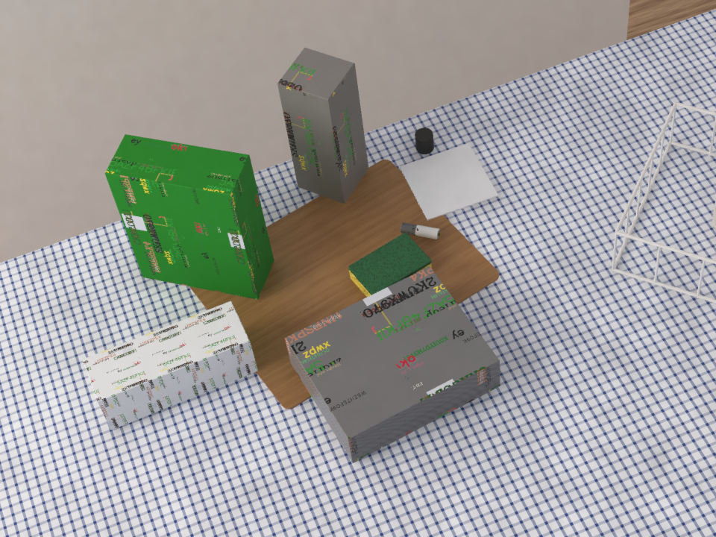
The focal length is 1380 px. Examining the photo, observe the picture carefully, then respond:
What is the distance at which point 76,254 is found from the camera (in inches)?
72.53

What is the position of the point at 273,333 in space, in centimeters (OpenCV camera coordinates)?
(-10.7, 8.1, 173.3)

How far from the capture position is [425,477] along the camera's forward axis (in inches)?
62.74

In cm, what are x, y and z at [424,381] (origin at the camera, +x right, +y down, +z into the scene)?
(7.7, 13.1, 160.1)

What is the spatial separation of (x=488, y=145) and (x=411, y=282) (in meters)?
0.297

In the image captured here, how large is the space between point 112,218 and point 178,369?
80.0 cm

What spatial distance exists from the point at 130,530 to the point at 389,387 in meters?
0.341

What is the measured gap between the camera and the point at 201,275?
5.769 feet

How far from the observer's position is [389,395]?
1.594 metres

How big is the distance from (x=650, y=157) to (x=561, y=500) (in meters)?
0.465

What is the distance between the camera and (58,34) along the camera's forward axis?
6.695ft

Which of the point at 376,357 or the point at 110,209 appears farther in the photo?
the point at 110,209

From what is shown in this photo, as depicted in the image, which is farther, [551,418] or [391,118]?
[391,118]

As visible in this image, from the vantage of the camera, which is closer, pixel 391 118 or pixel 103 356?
pixel 103 356

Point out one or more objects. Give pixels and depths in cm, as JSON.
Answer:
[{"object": "cylinder", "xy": [424, 141], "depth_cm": 186.9}, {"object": "box", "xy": [324, 124], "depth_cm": 173.0}]

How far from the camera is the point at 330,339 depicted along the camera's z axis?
1649 millimetres

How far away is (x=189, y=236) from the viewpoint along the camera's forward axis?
1694 millimetres

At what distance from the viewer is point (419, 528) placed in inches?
61.26
